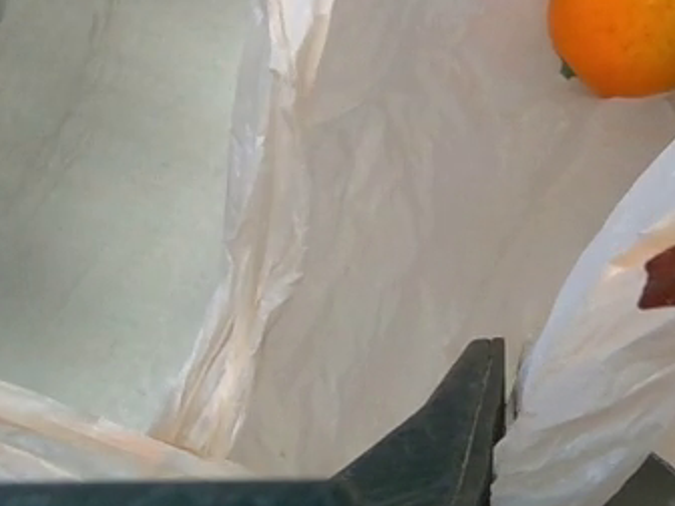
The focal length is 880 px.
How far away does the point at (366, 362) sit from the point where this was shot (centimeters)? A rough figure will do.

30 centimeters

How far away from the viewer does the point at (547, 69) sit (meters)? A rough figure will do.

0.28 meters

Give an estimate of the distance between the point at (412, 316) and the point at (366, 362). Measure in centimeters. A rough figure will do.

2 centimeters

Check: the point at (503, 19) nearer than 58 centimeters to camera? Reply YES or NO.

YES

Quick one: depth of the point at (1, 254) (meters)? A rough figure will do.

0.36 meters

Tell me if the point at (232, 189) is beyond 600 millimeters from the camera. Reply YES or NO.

NO

